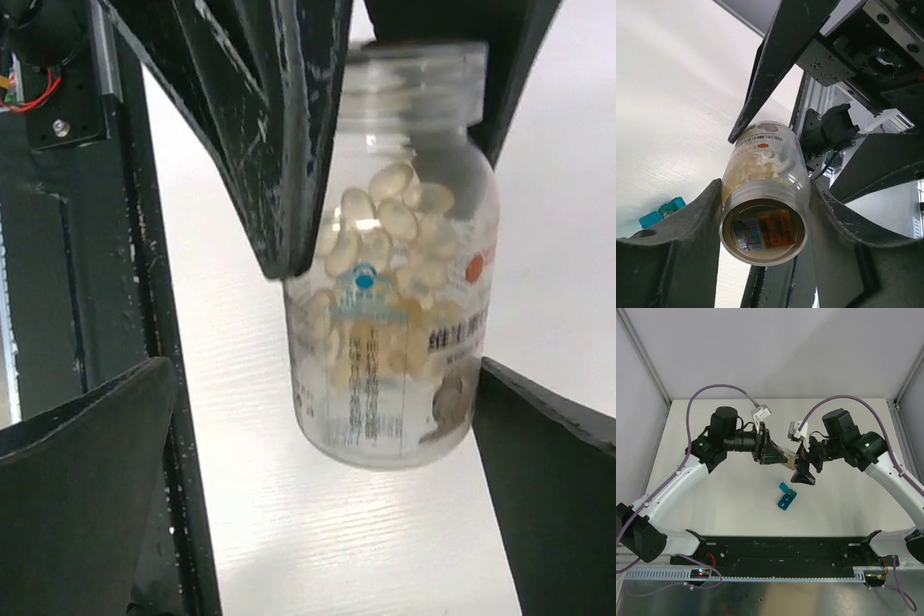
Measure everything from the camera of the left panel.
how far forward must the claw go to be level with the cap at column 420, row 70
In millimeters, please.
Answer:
7mm
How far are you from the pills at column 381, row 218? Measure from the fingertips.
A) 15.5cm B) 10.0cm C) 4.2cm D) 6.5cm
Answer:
D
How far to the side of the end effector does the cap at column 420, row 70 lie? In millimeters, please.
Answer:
right by 18mm
